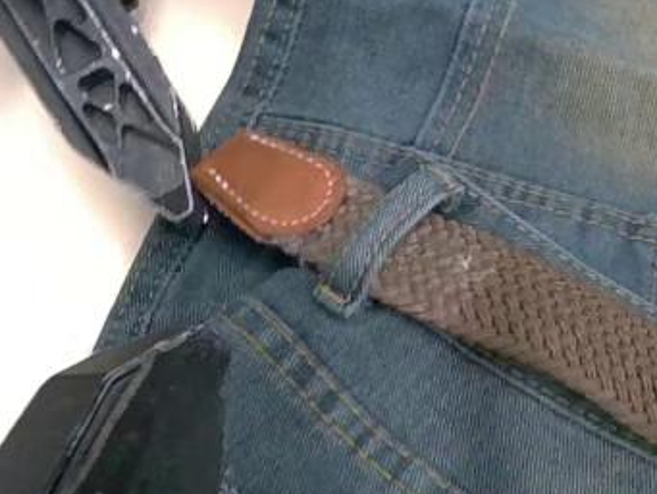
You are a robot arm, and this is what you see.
### Guess how far the braided belt at pixel 586,323 is from the lens.
The braided belt at pixel 586,323 sits 8.1 inches from the camera.

### Would point 293,394 be farther from the viewpoint than point 81,201?
no

### which one is more distant point 621,134 or point 58,22
Measured from the camera, the farther of point 621,134 and point 58,22 is point 621,134.

